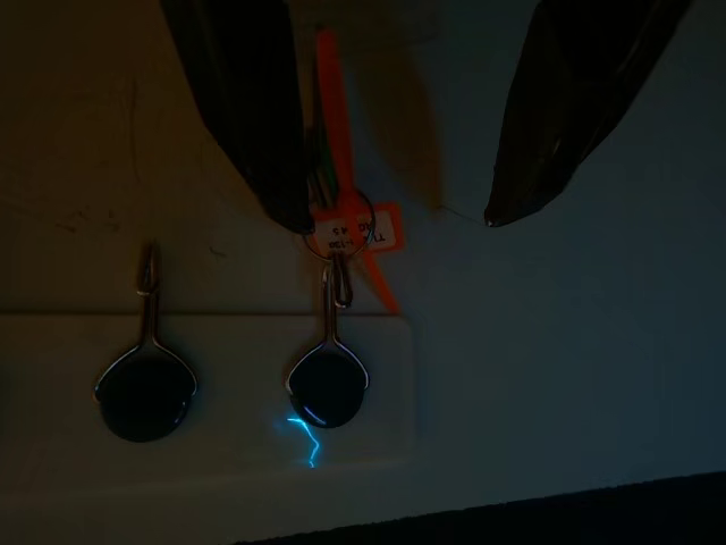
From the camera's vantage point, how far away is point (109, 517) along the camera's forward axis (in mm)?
117

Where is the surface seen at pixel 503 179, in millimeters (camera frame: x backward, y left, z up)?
(-96, -30, 21)

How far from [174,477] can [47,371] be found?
0.142 ft

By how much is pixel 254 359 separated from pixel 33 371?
5.6 cm

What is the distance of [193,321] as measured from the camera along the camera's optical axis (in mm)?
124

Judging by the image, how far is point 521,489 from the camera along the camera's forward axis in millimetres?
150

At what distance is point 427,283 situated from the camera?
14.2 centimetres

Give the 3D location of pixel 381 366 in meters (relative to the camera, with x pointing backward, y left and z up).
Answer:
(-0.138, -0.006, -0.026)

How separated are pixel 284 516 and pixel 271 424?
2.7 centimetres

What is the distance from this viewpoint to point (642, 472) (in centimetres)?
16.5

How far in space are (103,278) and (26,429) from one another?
43mm

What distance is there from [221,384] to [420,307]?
0.207 feet

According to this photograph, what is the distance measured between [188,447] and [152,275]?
0.049 m

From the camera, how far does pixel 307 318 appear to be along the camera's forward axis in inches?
5.17

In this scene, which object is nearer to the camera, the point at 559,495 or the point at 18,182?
the point at 18,182

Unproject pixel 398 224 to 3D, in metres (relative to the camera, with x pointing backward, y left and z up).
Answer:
(-0.138, -0.011, 0.017)

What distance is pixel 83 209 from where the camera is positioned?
0.392 feet

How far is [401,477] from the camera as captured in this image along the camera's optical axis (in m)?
0.139

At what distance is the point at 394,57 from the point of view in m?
0.139
